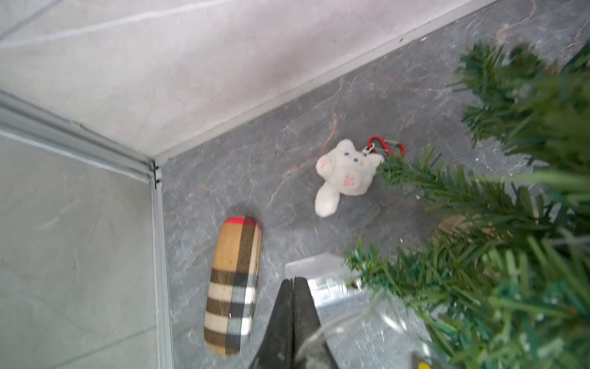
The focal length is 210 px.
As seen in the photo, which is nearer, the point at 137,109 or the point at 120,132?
the point at 137,109

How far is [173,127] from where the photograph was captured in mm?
393

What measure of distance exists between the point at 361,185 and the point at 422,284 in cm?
13.8

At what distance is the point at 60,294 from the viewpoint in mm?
267

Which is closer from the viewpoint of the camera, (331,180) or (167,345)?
(331,180)

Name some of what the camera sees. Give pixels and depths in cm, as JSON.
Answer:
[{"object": "plush cat", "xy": [343, 174], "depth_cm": 26.4}]

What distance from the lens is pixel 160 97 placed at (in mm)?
334

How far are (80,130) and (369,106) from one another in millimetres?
466

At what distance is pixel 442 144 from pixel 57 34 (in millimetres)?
486

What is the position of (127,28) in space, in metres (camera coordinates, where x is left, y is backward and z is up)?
(0.200, -0.246, 0.165)

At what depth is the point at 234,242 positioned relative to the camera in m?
0.283

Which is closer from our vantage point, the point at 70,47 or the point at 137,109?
the point at 70,47

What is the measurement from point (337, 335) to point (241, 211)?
20.5cm

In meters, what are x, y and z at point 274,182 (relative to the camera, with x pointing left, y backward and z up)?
(0.032, -0.332, -0.010)

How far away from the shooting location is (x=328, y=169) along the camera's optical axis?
276 mm

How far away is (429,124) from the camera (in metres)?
0.294

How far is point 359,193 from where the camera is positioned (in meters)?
0.266

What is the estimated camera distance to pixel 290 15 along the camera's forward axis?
28.7cm
